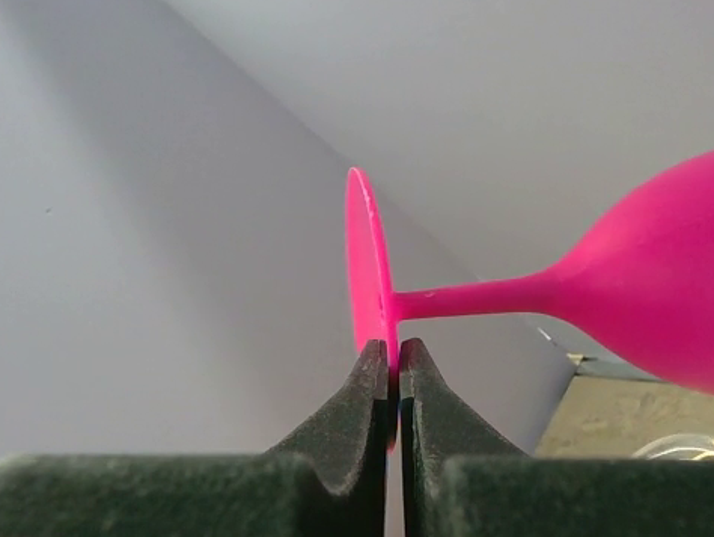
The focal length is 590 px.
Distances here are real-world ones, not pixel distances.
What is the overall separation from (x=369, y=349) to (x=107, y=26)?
0.726 meters

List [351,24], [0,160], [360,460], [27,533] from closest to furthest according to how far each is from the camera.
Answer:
[27,533]
[360,460]
[351,24]
[0,160]

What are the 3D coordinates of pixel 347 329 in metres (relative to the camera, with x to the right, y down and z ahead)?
(-0.012, 0.082, 0.798)

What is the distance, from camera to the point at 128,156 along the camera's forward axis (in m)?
0.726

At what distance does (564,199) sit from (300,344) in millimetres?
377

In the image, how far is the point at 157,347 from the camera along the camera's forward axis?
0.721 m

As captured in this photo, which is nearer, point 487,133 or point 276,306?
point 487,133

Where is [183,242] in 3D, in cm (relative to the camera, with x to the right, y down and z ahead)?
(-21.1, -3.2, 73.9)

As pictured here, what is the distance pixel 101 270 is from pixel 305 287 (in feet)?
0.794

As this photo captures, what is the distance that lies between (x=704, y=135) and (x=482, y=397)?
52.8 centimetres

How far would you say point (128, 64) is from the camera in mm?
731

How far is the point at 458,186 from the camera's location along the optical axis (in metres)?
0.704

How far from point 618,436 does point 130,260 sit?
25.16 inches

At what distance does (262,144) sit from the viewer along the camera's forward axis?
0.778m

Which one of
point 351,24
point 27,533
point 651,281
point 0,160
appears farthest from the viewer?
point 0,160

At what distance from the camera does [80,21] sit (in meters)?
0.715

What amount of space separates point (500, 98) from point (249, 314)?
406mm

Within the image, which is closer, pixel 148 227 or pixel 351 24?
pixel 351 24

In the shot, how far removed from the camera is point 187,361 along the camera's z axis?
73.0 centimetres

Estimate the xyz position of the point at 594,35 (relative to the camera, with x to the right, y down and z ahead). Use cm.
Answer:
(17.3, -17.0, 42.3)

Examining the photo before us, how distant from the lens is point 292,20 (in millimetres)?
628

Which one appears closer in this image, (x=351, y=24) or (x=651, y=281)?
(x=651, y=281)

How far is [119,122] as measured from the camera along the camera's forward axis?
725mm
